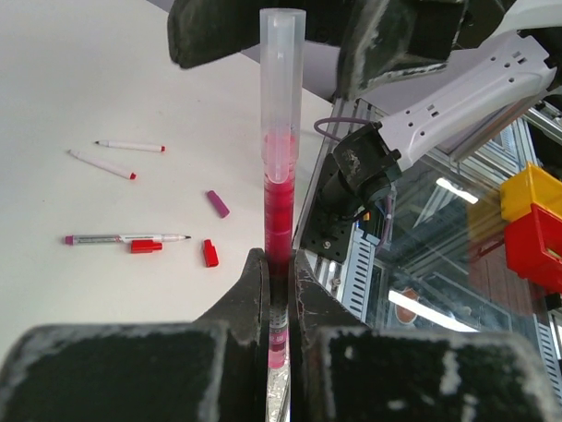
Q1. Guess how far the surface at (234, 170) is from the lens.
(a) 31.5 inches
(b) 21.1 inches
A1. b

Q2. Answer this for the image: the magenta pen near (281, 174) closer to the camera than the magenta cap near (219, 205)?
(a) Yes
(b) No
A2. a

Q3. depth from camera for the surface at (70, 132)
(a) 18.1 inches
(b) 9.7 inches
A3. a

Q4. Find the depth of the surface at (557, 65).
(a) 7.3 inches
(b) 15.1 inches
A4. b

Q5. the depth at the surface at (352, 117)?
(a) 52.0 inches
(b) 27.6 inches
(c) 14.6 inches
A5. b

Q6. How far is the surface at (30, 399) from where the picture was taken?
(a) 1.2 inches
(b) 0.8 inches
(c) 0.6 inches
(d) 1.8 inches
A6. a

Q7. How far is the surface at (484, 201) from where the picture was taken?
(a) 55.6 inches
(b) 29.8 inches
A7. b

